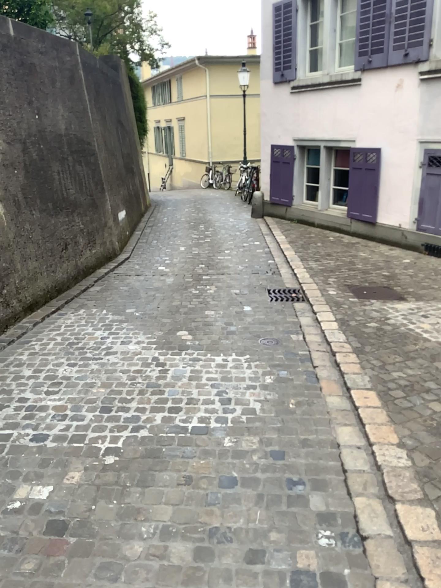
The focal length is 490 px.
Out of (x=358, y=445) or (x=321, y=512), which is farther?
(x=358, y=445)

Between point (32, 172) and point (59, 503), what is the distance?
3.49 m

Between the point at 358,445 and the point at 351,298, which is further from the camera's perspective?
the point at 351,298

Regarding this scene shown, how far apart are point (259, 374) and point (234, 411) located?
52 centimetres

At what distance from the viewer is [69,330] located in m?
4.11

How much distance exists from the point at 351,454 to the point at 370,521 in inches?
17.3

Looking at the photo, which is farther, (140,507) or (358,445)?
(358,445)

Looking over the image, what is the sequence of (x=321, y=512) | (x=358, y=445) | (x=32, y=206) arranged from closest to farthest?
(x=321, y=512), (x=358, y=445), (x=32, y=206)

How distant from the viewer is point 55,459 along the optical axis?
7.95 ft

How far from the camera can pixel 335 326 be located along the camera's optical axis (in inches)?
162

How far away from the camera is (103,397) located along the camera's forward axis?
3.02 metres

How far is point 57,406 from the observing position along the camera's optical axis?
292cm

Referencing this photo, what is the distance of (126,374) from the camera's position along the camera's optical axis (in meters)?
3.33

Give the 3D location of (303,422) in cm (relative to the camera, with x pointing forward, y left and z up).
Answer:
(276, -48, -77)

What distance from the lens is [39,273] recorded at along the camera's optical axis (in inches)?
186

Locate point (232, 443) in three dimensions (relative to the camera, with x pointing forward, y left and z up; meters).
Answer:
(2.57, -0.07, -0.82)

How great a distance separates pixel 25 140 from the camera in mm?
4625

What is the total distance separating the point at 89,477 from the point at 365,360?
207 centimetres

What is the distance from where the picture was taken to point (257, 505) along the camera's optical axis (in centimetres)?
213

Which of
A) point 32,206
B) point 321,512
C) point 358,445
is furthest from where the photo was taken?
point 32,206

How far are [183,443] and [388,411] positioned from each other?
1.20 metres

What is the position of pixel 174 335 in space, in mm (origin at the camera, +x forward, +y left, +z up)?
(4008, 371, -395)

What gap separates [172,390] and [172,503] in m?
1.03
